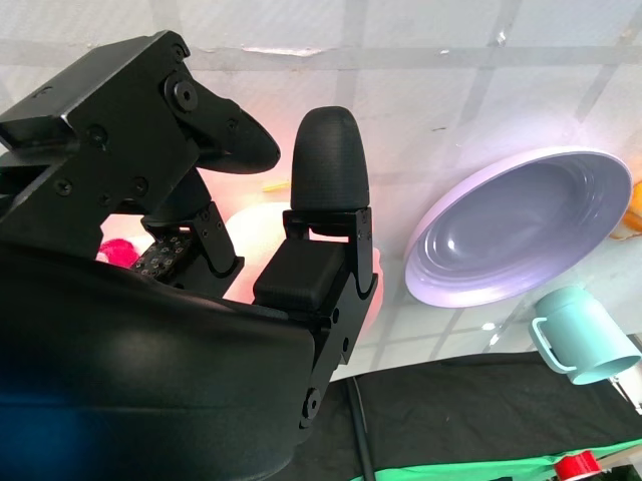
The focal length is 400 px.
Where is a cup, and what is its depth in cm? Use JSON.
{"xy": [587, 342], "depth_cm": 43.0}
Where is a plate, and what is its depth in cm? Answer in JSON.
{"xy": [522, 230], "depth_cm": 37.6}
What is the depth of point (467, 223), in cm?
35.3
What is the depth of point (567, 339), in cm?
44.7
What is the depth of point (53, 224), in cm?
6.4
